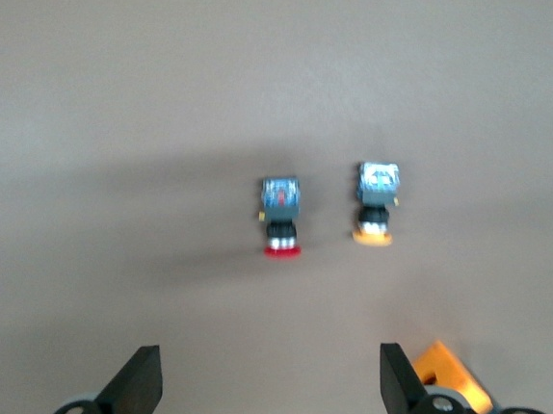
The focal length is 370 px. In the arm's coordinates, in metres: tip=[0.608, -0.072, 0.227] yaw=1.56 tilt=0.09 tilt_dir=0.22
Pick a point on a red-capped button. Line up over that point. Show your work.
Red-capped button: pixel (281, 216)
Spot straight below the gripper: (277, 234)
Gap right in the image ~ 0.005 m
Gap up in the image ~ 0.019 m
Image right, in the arm's axes = (cos(yaw), sin(yaw)) = (cos(1.56), sin(1.56)) = (0.011, 1.000)
Image up, in the arm's axes = (-sin(yaw), cos(yaw)) = (-1.000, 0.011)
Move = gap right * image right + gap up * image up = 0.005 * (0.011, 1.000) + 0.019 * (-1.000, 0.011) = (-0.019, 0.005) m
Target = tip + move = (0.608, -0.072) + (-0.019, 0.005) = (0.589, -0.067) m
Distance to move = sqrt((-0.019)**2 + 0.005**2) = 0.01965 m
Already lined up (within 0.02 m)? 0.01965 < 0.02, so yes
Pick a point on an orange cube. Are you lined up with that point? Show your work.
Orange cube: pixel (454, 377)
Spot straight below the gripper: (277, 234)
Gap right in the image ~ 0.172 m
Gap up in the image ~ -0.145 m
Image right, in the arm's axes = (cos(yaw), sin(yaw)) = (cos(1.56), sin(1.56)) = (0.011, 1.000)
Image up, in the arm's axes = (-sin(yaw), cos(yaw)) = (-1.000, 0.011)
Move = gap right * image right + gap up * image up = 0.172 * (0.011, 1.000) + (-0.145) * (-1.000, 0.011) = (0.147, 0.170) m
Target = tip + move = (0.608, -0.072) + (0.147, 0.170) = (0.755, 0.098) m
Distance to move = sqrt(0.147**2 + 0.170**2) = 0.225 m
Lined up (within 0.02 m)? 0.225 >= 0.02, so no
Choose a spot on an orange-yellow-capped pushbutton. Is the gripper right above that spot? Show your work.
Orange-yellow-capped pushbutton: pixel (378, 203)
Spot straight below the gripper: (277, 234)
Gap right in the image ~ 0.096 m
Gap up in the image ~ 0.029 m
Image right, in the arm's axes = (cos(yaw), sin(yaw)) = (cos(1.56), sin(1.56)) = (0.011, 1.000)
Image up, in the arm's axes = (-sin(yaw), cos(yaw)) = (-1.000, 0.011)
Move = gap right * image right + gap up * image up = 0.096 * (0.011, 1.000) + 0.029 * (-1.000, 0.011) = (-0.028, 0.096) m
Target = tip + move = (0.608, -0.072) + (-0.028, 0.096) = (0.580, 0.024) m
Distance to move = sqrt((-0.028)**2 + 0.096**2) = 0.100 m
Lined up (within 0.02 m)? 0.100 >= 0.02, so no
